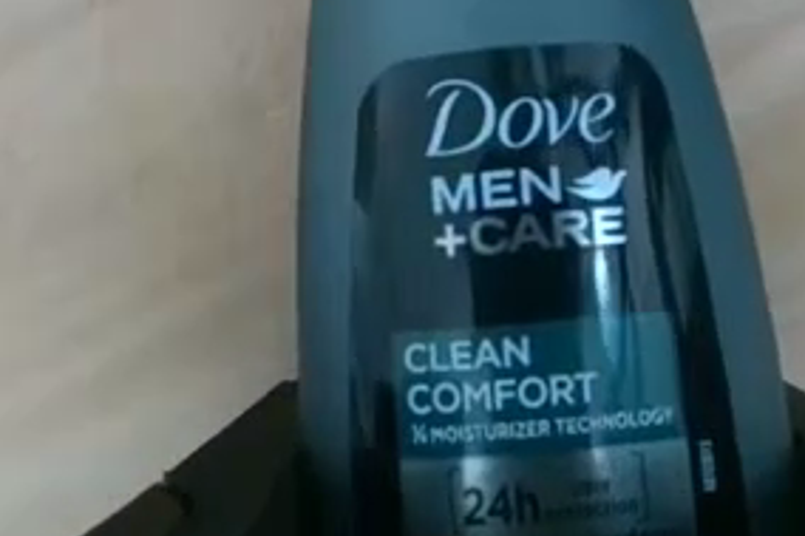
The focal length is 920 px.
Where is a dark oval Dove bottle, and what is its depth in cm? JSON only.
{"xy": [545, 406], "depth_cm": 7.1}
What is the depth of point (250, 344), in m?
0.094
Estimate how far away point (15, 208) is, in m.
0.089
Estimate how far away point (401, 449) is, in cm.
7.3
